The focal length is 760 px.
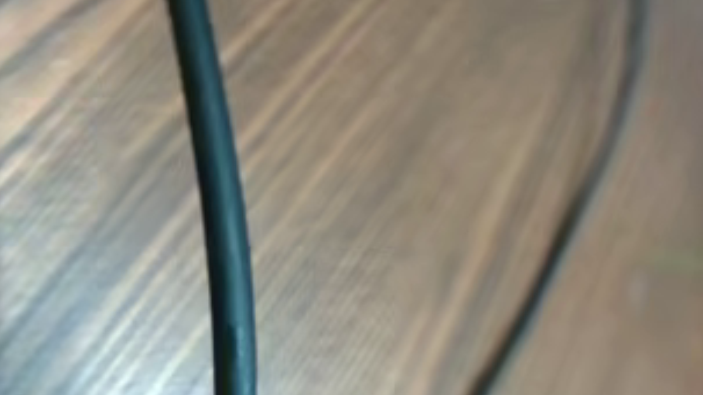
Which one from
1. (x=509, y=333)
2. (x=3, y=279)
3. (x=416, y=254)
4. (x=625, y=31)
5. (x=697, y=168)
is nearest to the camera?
(x=3, y=279)

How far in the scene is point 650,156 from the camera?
297mm

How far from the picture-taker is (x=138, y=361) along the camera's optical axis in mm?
147

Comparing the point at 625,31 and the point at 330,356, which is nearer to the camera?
the point at 330,356

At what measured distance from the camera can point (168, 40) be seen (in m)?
0.148

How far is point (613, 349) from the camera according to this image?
0.285 meters

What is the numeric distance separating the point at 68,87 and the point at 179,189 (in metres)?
0.031

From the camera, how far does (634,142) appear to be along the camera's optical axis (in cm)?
28.7

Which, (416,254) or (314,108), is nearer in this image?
(314,108)

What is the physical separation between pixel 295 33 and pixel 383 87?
31mm

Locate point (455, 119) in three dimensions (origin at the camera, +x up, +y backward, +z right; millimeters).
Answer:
(21, -214, 28)

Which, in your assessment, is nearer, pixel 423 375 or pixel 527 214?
pixel 423 375

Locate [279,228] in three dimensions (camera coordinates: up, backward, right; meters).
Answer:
(-0.007, -0.171, -0.017)

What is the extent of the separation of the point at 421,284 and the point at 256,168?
0.065 meters

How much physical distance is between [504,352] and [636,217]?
0.291 feet

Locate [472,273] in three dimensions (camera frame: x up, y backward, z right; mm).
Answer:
(-22, -223, 34)

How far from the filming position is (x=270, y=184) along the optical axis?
169mm

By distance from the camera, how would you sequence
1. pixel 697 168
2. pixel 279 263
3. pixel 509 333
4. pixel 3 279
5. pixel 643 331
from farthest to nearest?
pixel 697 168 > pixel 643 331 > pixel 509 333 > pixel 279 263 > pixel 3 279

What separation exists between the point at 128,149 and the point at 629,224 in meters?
0.204

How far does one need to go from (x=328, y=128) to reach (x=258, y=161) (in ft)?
0.073

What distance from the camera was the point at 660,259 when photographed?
0.306 metres

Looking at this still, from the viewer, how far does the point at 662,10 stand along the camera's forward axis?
29.7 cm

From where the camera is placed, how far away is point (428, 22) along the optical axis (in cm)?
20.4
